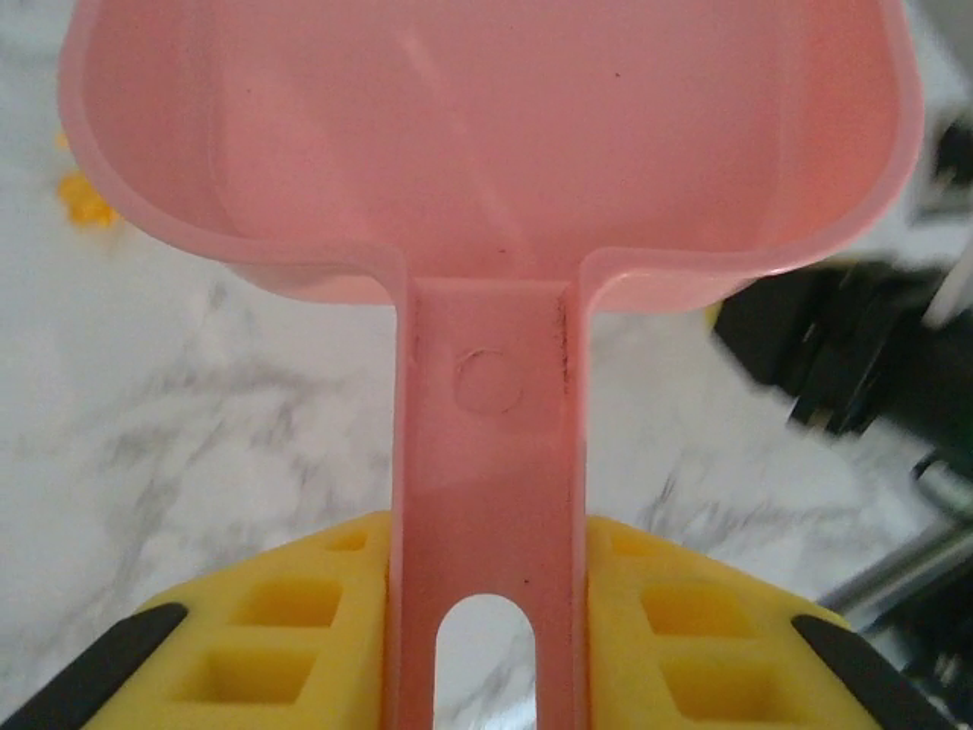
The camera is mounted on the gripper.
Robot self-check: advance 3 in in gripper direction; still short of the pink dustpan located at x=487, y=137? Reply YES or NO. NO
How far off are the gripper fingertips from the paper scraps located at x=76, y=198? Measure in inches. A rough figure will do. Roughly 12 in
How much should the hand move up or down, in its own frame, to line up with the pink dustpan located at x=487, y=137? Measure in inches. A rough figure will do. Up 2 in
